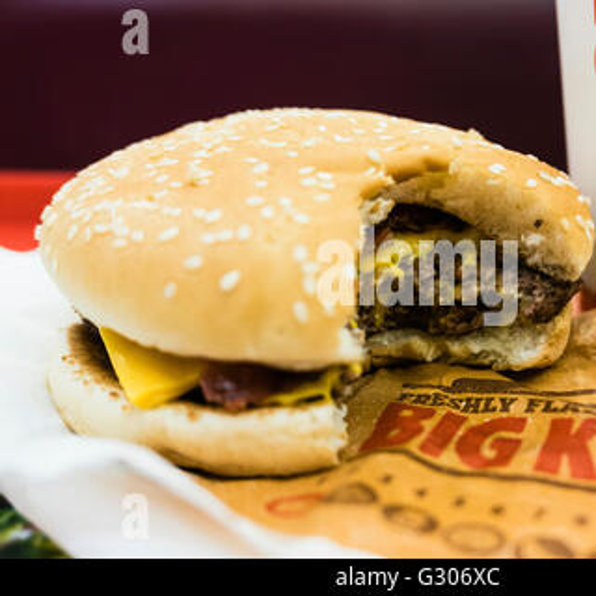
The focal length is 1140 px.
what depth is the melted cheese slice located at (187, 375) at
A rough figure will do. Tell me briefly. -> Maybe 22 centimetres.
